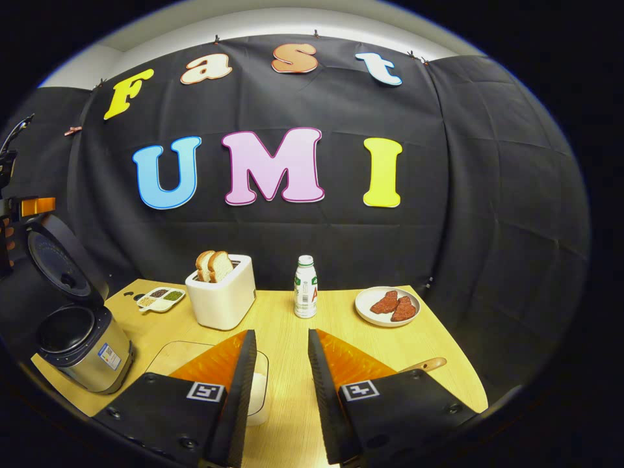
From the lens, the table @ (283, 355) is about 39.7 centimeters away.
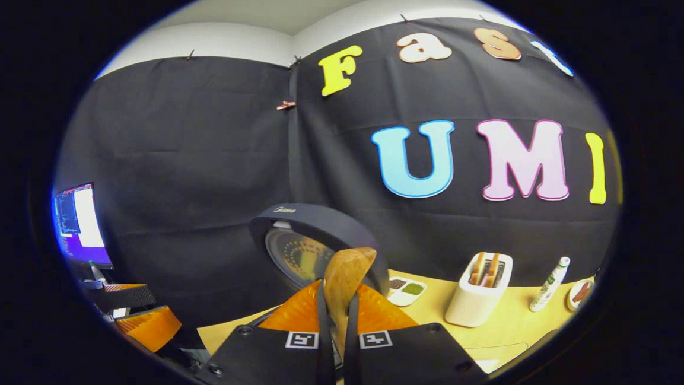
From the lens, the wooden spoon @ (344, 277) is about 10.9 centimeters away.
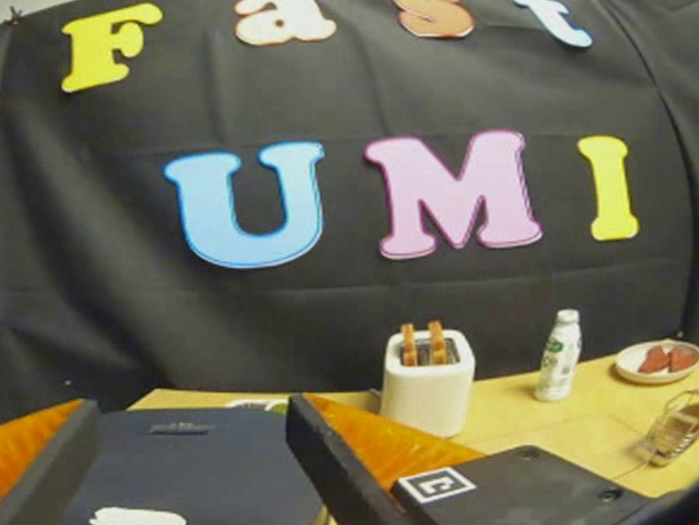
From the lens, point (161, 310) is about 83.8 centimeters away.
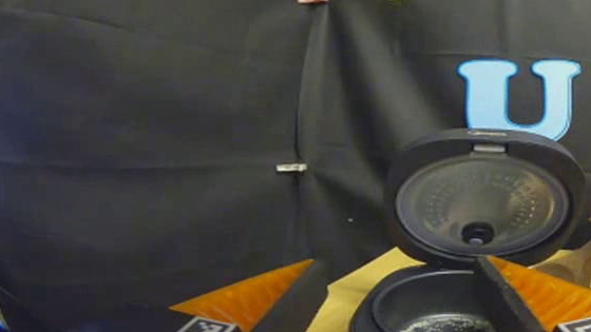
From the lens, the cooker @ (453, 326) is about 41.0 centimeters away.
